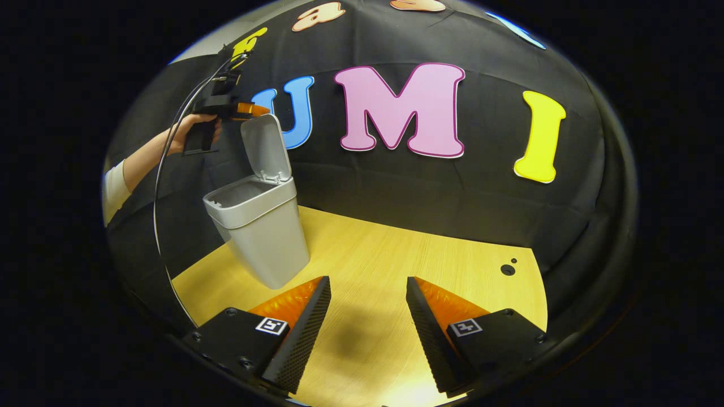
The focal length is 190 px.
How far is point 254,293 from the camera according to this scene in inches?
15.62

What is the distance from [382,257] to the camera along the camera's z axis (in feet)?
1.784

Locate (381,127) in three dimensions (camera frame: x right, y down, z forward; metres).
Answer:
(0.046, -0.262, 0.465)

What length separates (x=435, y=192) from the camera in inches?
20.78

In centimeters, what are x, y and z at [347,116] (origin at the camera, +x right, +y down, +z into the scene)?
(-5.4, -31.6, 48.1)

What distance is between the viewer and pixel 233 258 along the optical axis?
519mm

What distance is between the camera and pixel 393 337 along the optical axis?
29.6 cm

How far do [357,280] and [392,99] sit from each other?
0.574 m

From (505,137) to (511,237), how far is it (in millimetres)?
404

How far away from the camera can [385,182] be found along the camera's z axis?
1.895ft

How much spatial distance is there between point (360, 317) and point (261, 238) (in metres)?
0.306

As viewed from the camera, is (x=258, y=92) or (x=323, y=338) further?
(x=258, y=92)

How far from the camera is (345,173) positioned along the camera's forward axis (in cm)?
61.5

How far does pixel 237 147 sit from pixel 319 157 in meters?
0.519

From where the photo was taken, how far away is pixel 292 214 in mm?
424

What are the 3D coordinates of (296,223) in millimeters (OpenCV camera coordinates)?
(-180, 43, 446)

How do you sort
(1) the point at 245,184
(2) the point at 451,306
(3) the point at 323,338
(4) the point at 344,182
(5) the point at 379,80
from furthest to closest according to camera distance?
1. (4) the point at 344,182
2. (1) the point at 245,184
3. (5) the point at 379,80
4. (3) the point at 323,338
5. (2) the point at 451,306

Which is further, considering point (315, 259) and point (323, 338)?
point (315, 259)

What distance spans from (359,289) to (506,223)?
53.0 centimetres

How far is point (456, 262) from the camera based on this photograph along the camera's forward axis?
1.627 feet

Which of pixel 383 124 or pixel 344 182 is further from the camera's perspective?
pixel 344 182

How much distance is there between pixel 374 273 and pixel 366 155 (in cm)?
40.3

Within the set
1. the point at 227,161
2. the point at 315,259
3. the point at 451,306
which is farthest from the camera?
the point at 227,161
